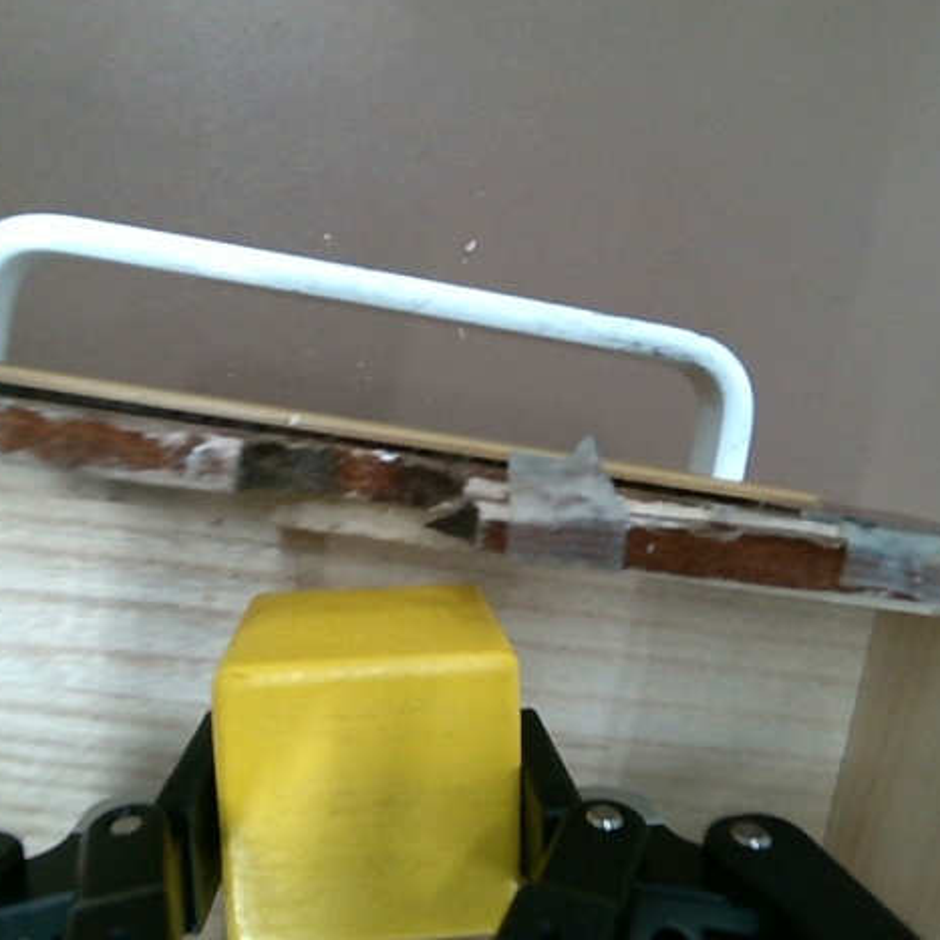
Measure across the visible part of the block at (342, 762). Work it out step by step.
Physical size ≈ 4.9 cm
Endpoints: (216, 762), (520, 762)
Size in pixels = 520 - 216 = 304 px
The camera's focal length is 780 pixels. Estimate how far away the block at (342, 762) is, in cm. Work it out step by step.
Depth = focal length × physical size / size in pixels = 780 × 4.9 / 304 = 12.6 cm
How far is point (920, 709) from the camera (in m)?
0.195
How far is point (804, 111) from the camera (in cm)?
30.6
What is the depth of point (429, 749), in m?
0.125
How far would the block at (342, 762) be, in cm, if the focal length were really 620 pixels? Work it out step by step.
Depth = focal length × physical size / size in pixels = 620 × 4.9 / 304 = 10.0 cm
